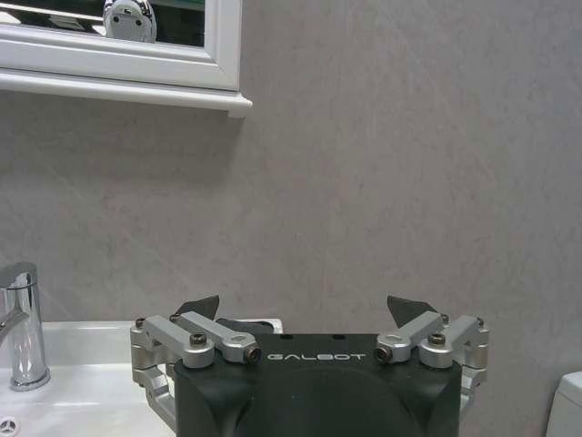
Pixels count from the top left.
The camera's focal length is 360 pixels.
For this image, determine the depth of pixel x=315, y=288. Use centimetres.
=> 67.5 centimetres
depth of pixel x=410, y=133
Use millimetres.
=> 646 millimetres
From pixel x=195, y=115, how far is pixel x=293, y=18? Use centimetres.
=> 22.6 centimetres
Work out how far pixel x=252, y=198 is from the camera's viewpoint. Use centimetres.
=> 61.8 centimetres
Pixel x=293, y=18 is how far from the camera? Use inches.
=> 22.6 inches
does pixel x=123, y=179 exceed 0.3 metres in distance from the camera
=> yes
